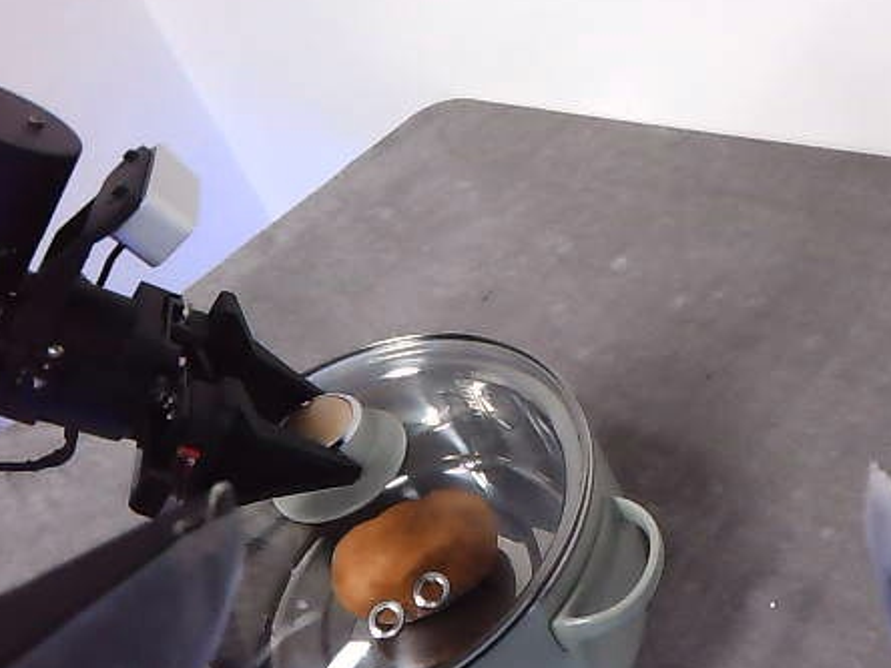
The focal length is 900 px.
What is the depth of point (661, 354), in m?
0.68
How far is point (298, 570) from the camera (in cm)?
54.9
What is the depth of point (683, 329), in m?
0.69
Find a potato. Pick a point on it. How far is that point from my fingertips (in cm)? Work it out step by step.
Where the fingertips would meet: at (560, 510), depth ≈ 13.4 cm
Potato: at (416, 550), depth ≈ 47.4 cm
Forward = object depth − fingertip depth = 47.4 − 13.4 = 34.0 cm
Right of the fingertips ≈ -7.6 cm
Down from the fingertips ≈ 8.6 cm
Distance = √(forward² + right² + down²) = √(34.0² + (-7.6)² + 8.6²) = 35.9 cm
